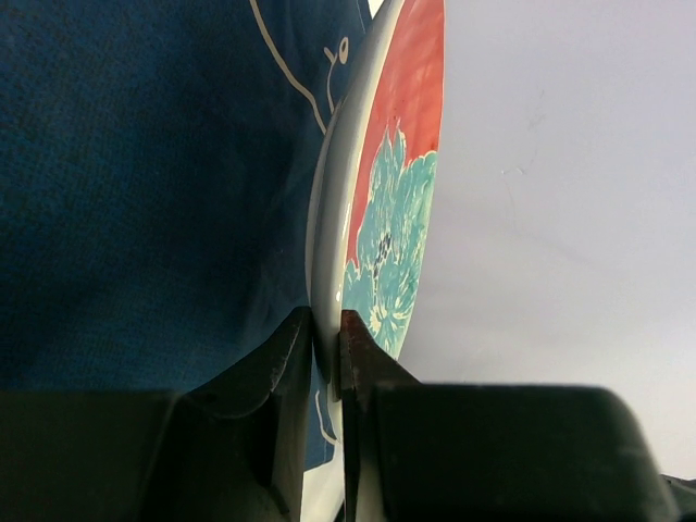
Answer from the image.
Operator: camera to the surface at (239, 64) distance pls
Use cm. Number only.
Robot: 19.6
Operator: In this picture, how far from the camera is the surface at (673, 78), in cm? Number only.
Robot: 46.9
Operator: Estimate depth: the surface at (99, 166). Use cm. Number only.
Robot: 13.7
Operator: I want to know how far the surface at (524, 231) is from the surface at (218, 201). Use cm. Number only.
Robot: 49.6
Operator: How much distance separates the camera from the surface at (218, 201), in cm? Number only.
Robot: 19.9
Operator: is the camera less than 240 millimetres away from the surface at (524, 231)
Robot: no
